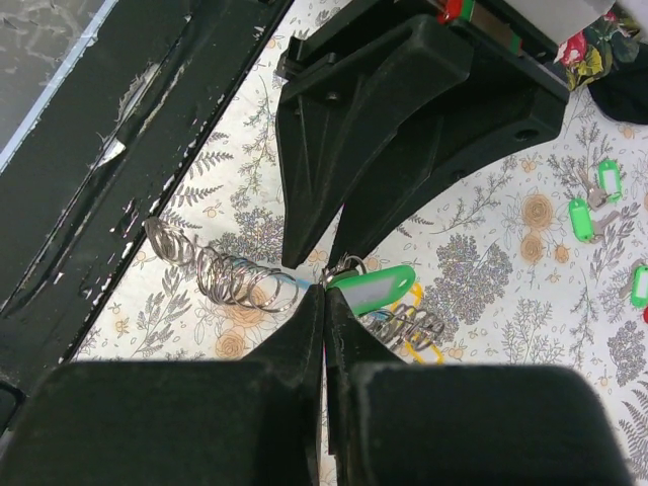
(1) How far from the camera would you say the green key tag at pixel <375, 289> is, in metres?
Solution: About 0.163 m
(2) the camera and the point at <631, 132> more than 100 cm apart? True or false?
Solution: False
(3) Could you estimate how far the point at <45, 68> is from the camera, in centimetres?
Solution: About 33.9 cm
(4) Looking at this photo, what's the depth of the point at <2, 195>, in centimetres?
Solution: About 33.0 cm
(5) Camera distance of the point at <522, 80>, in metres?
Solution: About 0.131 m
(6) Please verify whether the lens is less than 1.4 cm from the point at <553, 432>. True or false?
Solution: False
